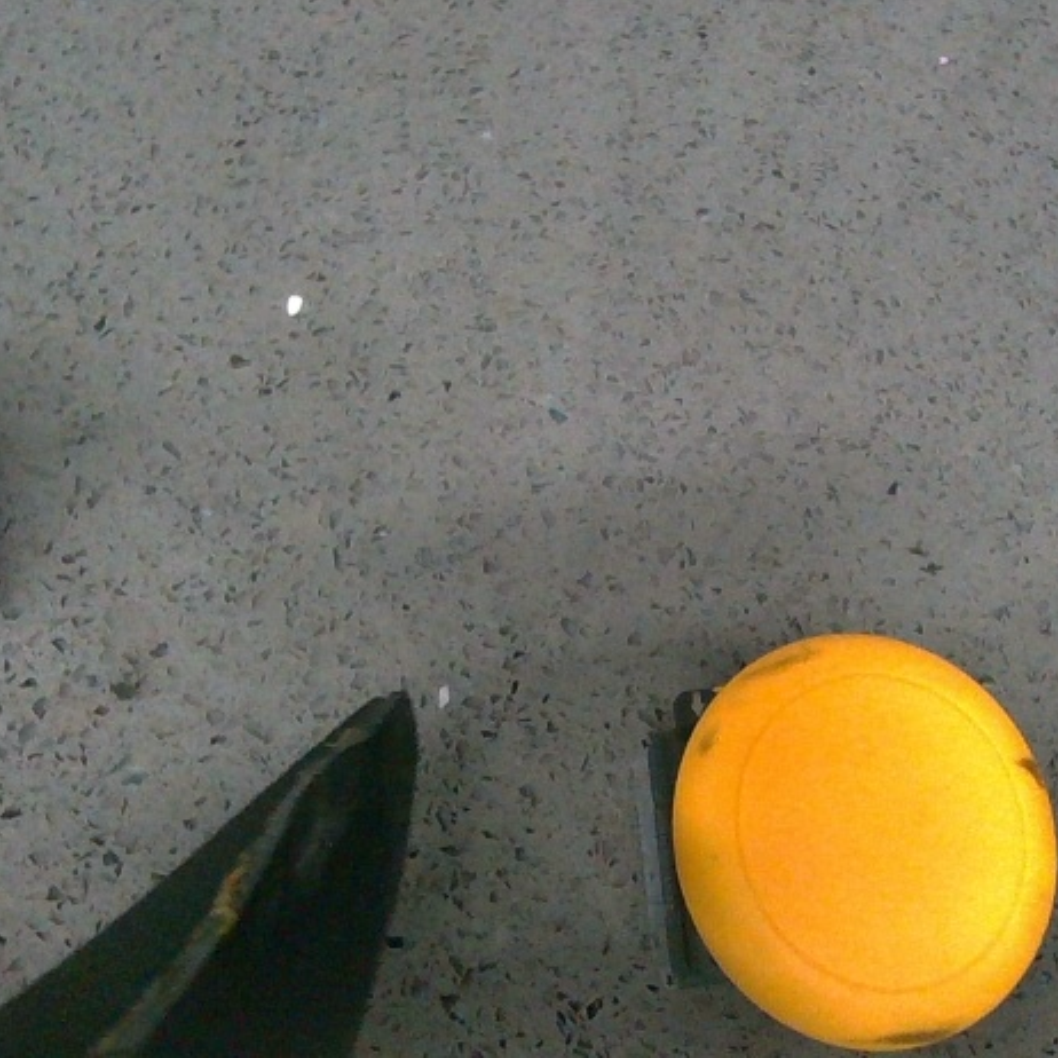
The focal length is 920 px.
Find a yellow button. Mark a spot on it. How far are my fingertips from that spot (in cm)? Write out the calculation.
Where the fingertips would meet: at (727, 714), depth ≈ 10.2 cm
Yellow button: at (864, 823), depth ≈ 8.8 cm
Forward = object depth − fingertip depth = 8.8 − 10.2 = -1.4 cm
Right of the fingertips ≈ 1.2 cm
Down from the fingertips ≈ 0.8 cm
Straight-line distance = √(forward² + right² + down²) = √((-1.4)² + 1.2² + 0.8²) = 2.0 cm
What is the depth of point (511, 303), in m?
0.19
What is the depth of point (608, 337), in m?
0.19
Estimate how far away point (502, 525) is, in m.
0.17
